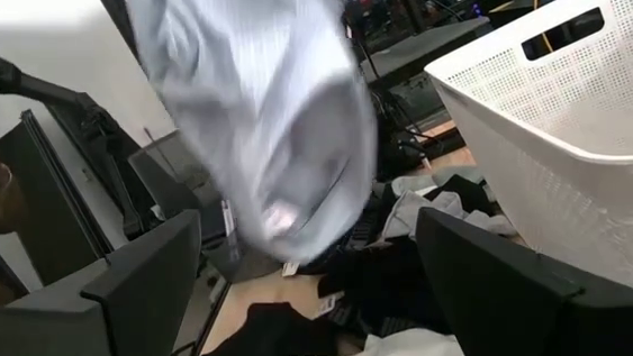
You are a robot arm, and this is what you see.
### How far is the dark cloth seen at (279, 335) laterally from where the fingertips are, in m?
Looks like 0.012 m to the left.

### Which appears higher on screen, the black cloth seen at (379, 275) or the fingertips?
In the image, the fingertips appear higher than the black cloth seen at (379, 275).

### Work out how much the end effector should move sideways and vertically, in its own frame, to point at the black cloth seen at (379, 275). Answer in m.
It's 0.110 m to the right and 0.232 m down.

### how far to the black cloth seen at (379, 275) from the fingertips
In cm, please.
Something like 37.3 cm.

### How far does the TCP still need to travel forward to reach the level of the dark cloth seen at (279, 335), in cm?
Still 22.4 cm.

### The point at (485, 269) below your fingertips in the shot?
Yes.

